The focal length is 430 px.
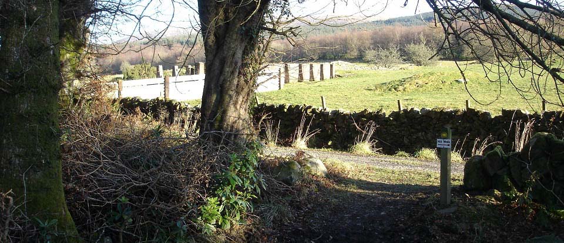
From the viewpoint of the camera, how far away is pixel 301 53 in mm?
14023

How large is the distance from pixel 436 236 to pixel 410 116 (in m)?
8.44

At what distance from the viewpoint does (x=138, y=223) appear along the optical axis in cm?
441

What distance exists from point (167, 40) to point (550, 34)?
180 inches

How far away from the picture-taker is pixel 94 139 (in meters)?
5.00

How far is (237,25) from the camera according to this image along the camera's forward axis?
6.30m

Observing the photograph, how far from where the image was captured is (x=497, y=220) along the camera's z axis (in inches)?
199

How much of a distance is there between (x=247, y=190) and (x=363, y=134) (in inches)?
297

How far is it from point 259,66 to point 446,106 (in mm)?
12323

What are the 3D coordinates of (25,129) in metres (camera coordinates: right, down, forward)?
(-2.13, 0.06, 3.59)

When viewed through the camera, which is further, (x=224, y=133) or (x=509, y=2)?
(x=224, y=133)

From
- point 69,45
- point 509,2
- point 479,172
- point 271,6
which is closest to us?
point 509,2

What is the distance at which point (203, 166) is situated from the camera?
5227mm

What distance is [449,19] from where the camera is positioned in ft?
14.8

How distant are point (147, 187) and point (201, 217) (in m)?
0.69

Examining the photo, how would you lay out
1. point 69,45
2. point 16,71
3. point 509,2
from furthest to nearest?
point 69,45 → point 509,2 → point 16,71

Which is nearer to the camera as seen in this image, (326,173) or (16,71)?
(16,71)

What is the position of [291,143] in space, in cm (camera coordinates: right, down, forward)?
(30, 69, 1337)

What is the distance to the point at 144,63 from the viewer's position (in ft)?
17.3

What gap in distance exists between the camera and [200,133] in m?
6.30

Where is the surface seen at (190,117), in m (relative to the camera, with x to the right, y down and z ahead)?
(-2.64, -0.10, 12.45)

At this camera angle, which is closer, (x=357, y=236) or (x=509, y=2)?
(x=509, y=2)

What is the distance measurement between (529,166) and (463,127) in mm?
6988
